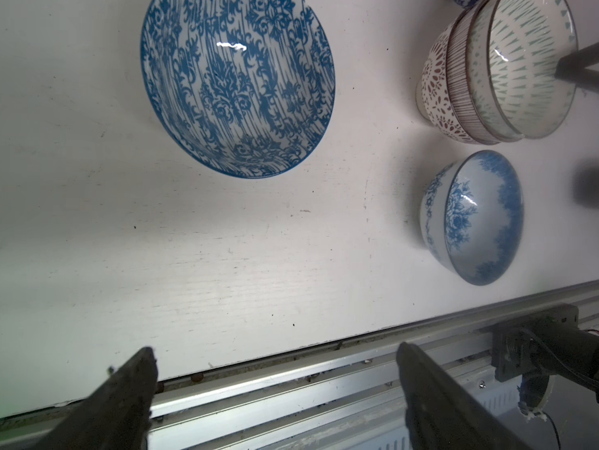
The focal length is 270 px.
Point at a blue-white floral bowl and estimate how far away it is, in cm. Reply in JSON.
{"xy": [238, 63], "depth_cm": 20.2}
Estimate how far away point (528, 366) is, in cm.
37.0
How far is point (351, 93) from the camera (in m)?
0.25
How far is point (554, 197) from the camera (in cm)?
39.9
